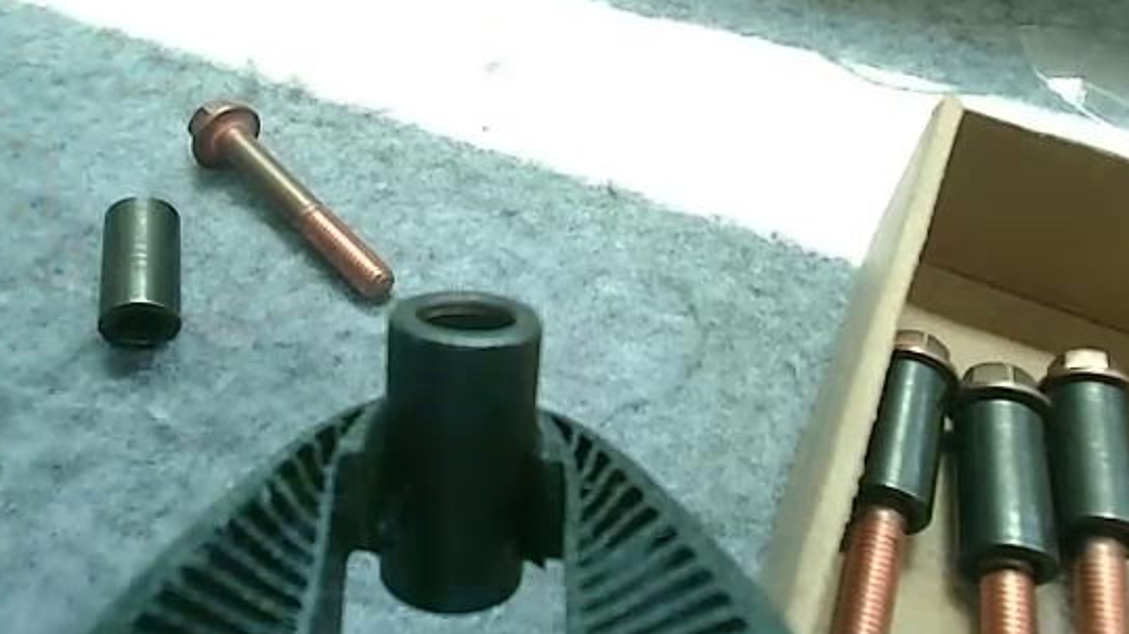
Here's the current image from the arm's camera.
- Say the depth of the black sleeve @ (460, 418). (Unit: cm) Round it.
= 12
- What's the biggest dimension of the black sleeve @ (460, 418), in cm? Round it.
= 4
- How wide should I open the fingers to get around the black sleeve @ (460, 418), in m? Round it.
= 0.02
